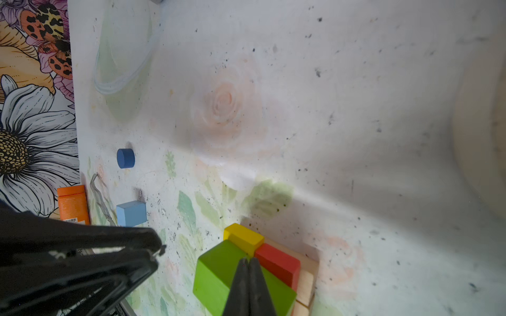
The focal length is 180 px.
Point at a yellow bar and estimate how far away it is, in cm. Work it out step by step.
Location: (244, 237)
Opposite edges: (226, 227), (258, 248)
Size in pixels = √((258 - 226)² + (248 - 227)²) = 38 px
Actual size ≈ 3.1 cm
Distance from the camera = focal length · actual size / size in pixels = 180 · 3.1 / 38 = 14.7 cm
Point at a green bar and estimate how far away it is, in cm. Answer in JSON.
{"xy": [219, 262], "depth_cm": 11.8}
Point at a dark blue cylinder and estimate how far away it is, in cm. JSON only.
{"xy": [125, 158], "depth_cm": 28.0}
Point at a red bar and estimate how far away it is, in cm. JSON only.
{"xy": [276, 262], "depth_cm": 11.8}
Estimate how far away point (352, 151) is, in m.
0.111
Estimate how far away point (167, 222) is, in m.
0.248
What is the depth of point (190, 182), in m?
0.209
